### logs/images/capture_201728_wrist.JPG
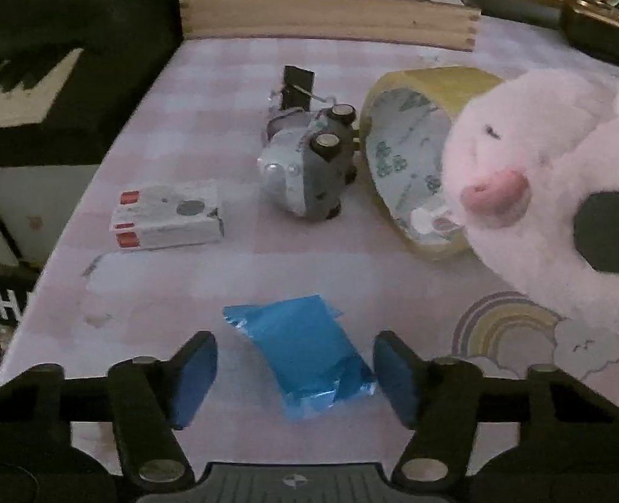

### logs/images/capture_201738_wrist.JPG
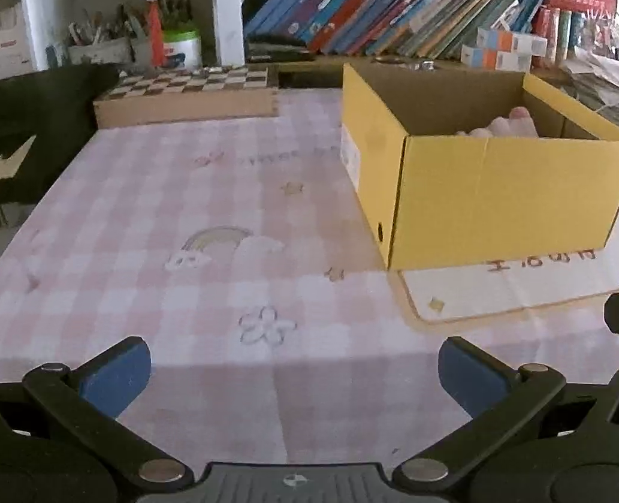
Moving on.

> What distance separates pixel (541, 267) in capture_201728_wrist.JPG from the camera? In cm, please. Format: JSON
{"value_cm": 10.3}
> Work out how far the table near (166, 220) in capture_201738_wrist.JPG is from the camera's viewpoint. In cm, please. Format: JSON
{"value_cm": 42.1}
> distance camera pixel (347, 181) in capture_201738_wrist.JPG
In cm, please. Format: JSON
{"value_cm": 48.2}
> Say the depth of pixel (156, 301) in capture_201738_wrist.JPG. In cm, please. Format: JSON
{"value_cm": 33.1}
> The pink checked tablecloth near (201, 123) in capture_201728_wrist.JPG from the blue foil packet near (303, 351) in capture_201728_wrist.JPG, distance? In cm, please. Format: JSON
{"value_cm": 19.8}
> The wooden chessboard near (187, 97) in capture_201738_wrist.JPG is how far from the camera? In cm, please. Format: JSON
{"value_cm": 61.3}
